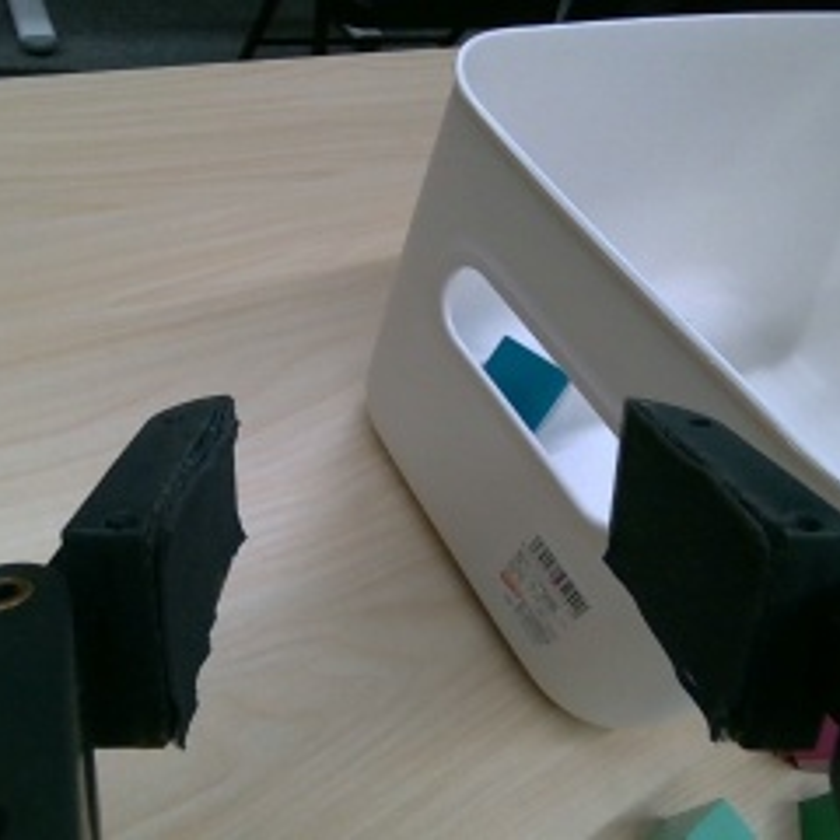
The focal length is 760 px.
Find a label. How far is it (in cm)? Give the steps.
Pixel: (547, 603)
Endpoints: (515, 556), (566, 632)
Size in pixels = √((566 − 515)² + (632 − 556)²) = 92 px
Real size ≈ 2.6 cm
Distance from the camera = focal length × real size ÷ size in pixels = 760 × 2.6 ÷ 92 = 21.5 cm
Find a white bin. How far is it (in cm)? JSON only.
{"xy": [666, 229], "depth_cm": 34.9}
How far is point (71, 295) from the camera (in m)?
0.32
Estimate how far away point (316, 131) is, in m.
0.43
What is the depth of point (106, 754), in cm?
21.6
